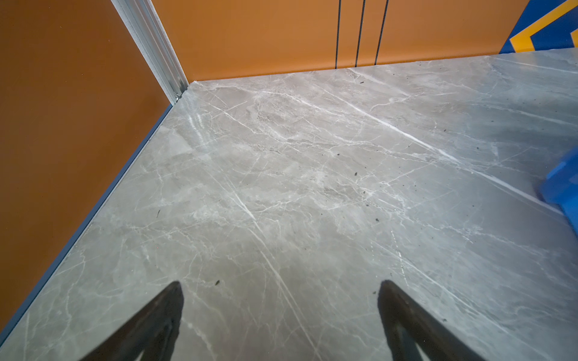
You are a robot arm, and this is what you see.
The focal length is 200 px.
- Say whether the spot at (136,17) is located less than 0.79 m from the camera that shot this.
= Yes
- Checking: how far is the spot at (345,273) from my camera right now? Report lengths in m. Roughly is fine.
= 0.16
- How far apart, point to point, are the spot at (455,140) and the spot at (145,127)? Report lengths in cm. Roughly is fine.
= 48
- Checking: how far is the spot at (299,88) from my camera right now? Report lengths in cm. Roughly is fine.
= 34
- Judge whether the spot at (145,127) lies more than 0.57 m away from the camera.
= No
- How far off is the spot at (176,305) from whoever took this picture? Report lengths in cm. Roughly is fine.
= 9
